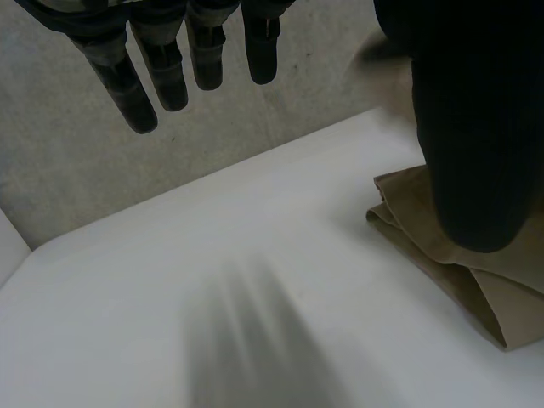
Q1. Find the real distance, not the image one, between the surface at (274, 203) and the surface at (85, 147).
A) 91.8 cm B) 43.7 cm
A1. B)

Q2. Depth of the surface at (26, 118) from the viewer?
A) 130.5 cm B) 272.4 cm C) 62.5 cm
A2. C)

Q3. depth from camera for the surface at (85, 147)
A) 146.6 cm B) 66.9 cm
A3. B)

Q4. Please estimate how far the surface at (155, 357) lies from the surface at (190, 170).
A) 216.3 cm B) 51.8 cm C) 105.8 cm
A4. B)

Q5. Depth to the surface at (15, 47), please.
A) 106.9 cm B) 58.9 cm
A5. B)

